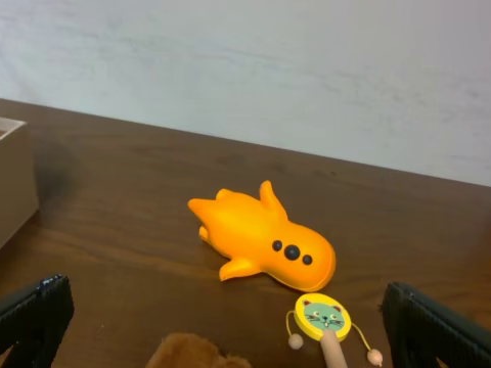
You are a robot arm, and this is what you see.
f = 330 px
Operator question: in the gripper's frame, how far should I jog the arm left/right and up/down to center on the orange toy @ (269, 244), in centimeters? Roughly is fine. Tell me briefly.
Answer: Move the gripper 4 centimeters right and 11 centimeters down.
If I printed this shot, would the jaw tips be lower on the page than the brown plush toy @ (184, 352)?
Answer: No.
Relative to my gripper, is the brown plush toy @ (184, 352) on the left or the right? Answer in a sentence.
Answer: Relative to the end effector, the brown plush toy @ (184, 352) falls on the left.
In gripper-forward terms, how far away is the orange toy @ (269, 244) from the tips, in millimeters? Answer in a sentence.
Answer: To be level with the orange toy @ (269, 244), the gripper must still advance 181 millimeters.
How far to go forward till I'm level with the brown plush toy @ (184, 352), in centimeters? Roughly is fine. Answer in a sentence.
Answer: For the fingertips to be even with the brown plush toy @ (184, 352), the arm must advance 6 centimeters.
